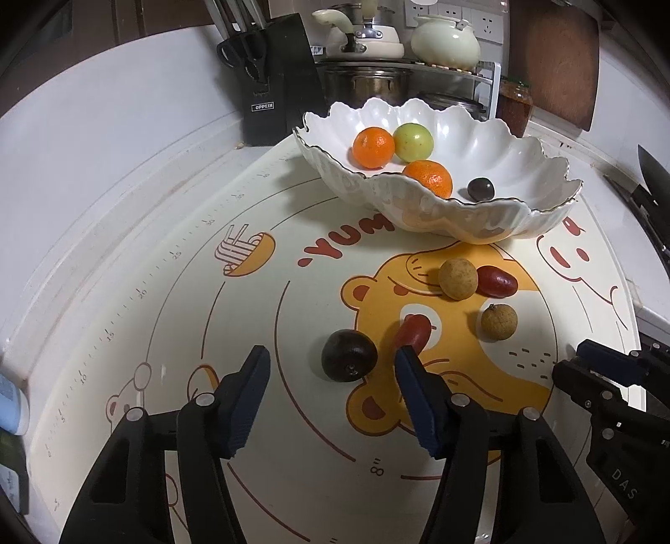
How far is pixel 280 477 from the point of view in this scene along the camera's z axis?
0.321 feet

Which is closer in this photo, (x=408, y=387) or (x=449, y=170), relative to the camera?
(x=408, y=387)

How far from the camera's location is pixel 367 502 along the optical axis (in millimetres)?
87

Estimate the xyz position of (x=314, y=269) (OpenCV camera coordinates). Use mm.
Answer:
(-12, -10, 182)

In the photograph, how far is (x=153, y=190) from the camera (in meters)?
0.27

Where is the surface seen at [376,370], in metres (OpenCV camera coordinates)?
(0.024, 0.047, 0.132)

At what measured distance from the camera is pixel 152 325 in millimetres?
159

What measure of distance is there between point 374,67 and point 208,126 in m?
0.34

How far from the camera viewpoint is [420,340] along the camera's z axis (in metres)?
0.13

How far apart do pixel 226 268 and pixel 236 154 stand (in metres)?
0.27

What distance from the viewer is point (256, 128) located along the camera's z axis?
1.147 feet

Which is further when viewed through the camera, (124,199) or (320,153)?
(124,199)

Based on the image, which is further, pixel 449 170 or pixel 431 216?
pixel 449 170

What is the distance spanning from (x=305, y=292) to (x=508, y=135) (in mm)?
325

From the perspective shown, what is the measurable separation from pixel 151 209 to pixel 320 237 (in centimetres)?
25.3

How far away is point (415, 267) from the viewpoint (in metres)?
0.18

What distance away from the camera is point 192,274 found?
7.46 inches
